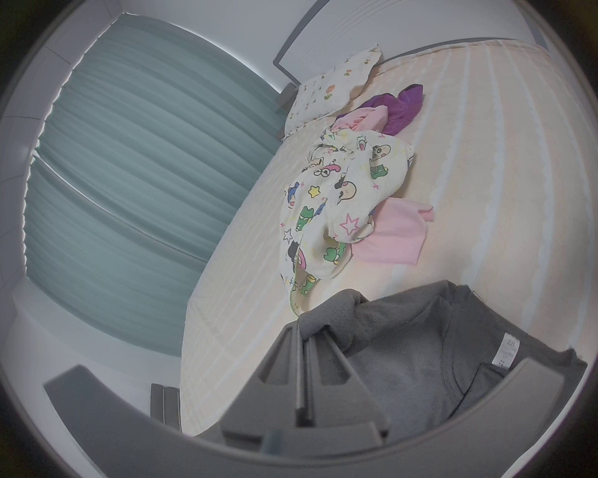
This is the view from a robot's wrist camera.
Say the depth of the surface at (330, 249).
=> 22.0 centimeters
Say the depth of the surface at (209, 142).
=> 109.8 centimeters
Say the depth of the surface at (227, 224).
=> 141.1 centimeters
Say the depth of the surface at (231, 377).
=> 31.1 centimeters
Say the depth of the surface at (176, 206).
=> 115.0 centimeters
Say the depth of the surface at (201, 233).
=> 132.5 centimeters
